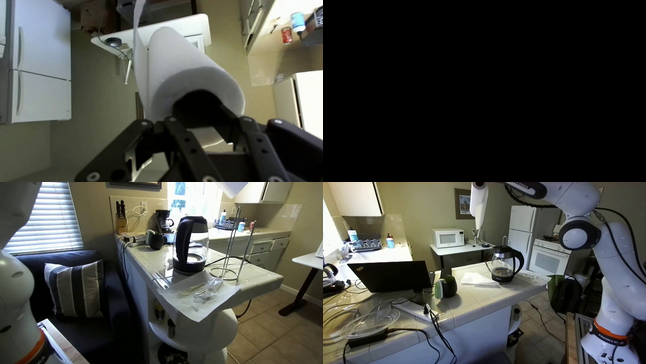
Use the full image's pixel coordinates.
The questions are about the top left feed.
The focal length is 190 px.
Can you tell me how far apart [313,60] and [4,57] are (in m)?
3.136

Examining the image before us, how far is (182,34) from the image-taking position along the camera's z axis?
1957 mm

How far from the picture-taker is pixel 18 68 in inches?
69.53

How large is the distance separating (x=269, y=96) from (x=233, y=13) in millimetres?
1082

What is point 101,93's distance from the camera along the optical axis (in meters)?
2.651

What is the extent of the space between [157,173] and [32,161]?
1735mm

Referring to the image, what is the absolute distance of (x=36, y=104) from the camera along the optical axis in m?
1.916

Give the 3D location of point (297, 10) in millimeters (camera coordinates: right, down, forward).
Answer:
(890, -533, 1224)

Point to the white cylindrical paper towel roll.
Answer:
(179,57)

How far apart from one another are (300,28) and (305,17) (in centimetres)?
17.1

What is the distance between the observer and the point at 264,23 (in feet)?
4.595

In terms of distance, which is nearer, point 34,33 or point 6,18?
point 6,18

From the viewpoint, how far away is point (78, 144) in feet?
8.742

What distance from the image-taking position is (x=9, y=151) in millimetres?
2271

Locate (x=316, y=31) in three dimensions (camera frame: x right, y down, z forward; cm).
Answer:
(106.8, -41.6, 129.1)

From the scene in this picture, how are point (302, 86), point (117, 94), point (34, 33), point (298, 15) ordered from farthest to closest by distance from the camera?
point (117, 94) → point (34, 33) → point (302, 86) → point (298, 15)

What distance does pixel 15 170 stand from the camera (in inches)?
90.78

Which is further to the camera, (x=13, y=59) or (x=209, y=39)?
(x=209, y=39)
